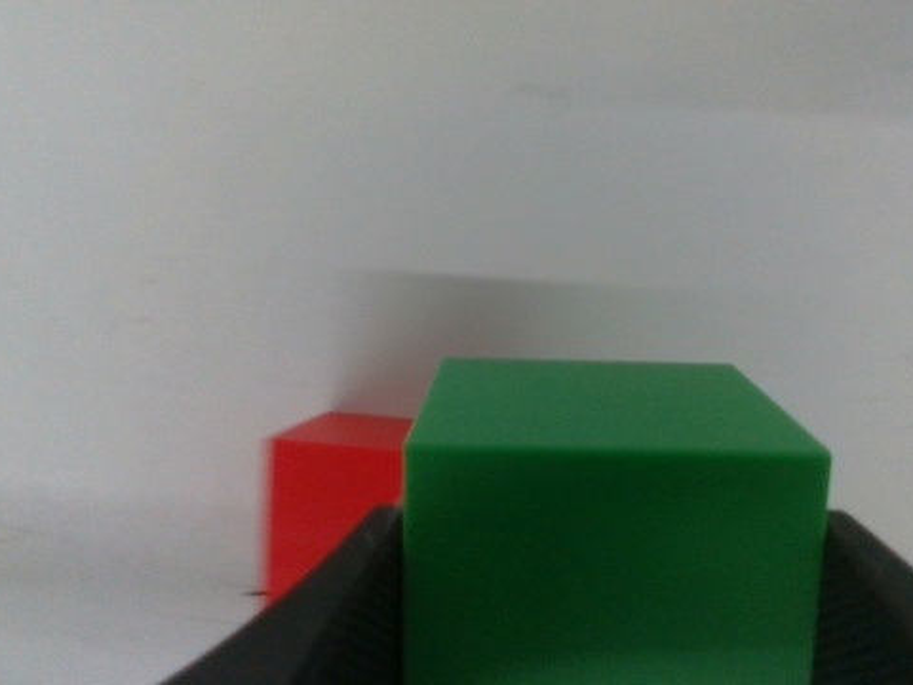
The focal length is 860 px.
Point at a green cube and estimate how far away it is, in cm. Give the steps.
Pixel: (617, 482)
Edge pixels: (404, 522), (824, 522)
Size in the image = 824 − 404 = 420 px
True size ≈ 5.4 cm
Distance from the camera = focal length × true size ÷ size in the image = 860 × 5.4 ÷ 420 = 11.1 cm
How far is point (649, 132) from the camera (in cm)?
26.3
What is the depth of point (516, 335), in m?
0.268
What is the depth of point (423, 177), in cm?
26.6
